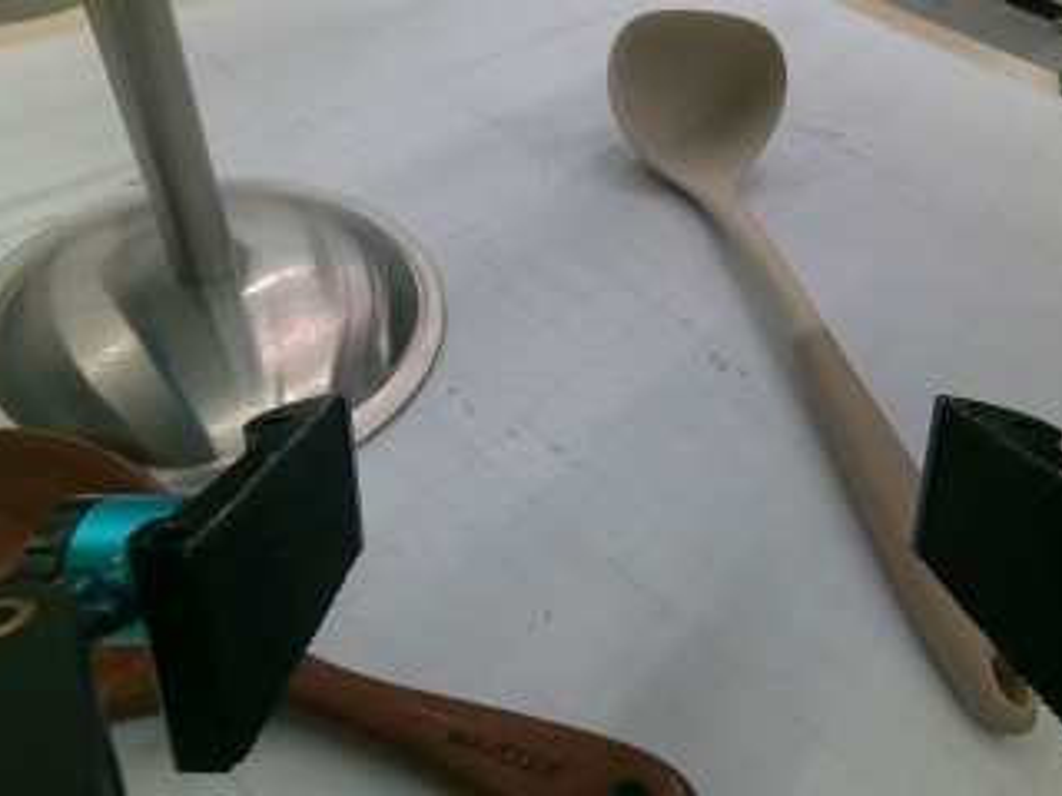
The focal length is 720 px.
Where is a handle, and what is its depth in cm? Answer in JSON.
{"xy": [881, 472], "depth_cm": 21.5}
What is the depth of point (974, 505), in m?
0.09
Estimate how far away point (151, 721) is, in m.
0.16
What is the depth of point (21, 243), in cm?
24.6
